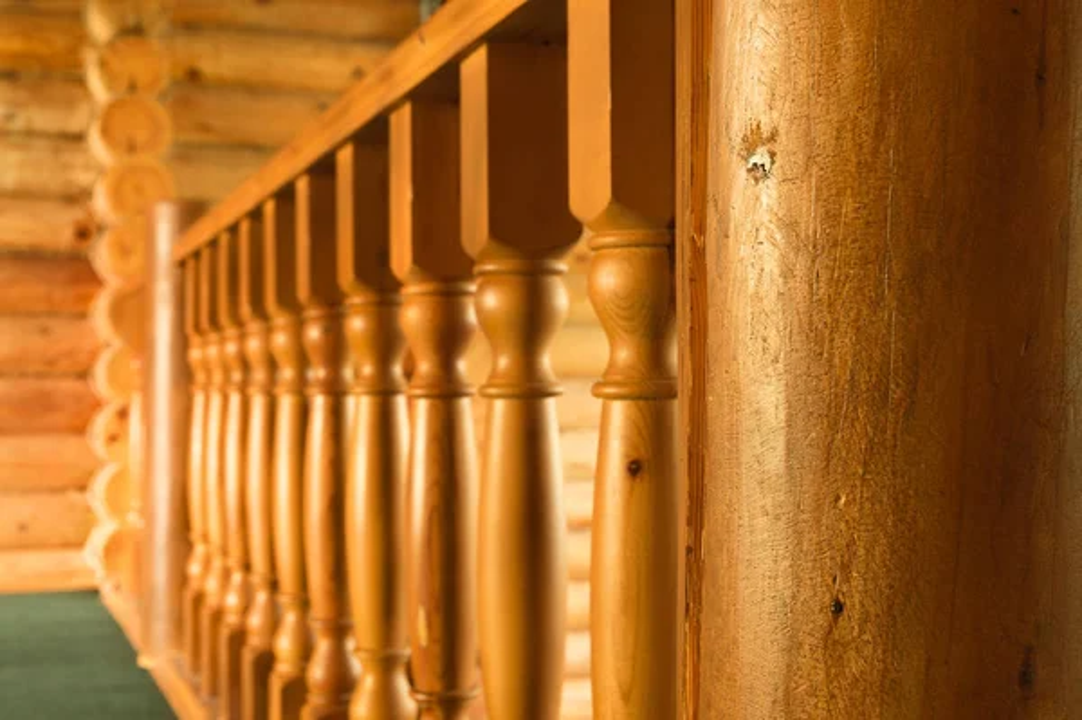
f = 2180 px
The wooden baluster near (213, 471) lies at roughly 3.73m from the camera.
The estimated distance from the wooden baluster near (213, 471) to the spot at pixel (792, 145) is 1.81m.
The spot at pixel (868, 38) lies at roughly 2.15m from the camera.
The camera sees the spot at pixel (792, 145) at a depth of 2.16m.
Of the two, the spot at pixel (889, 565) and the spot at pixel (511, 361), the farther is the spot at pixel (511, 361).
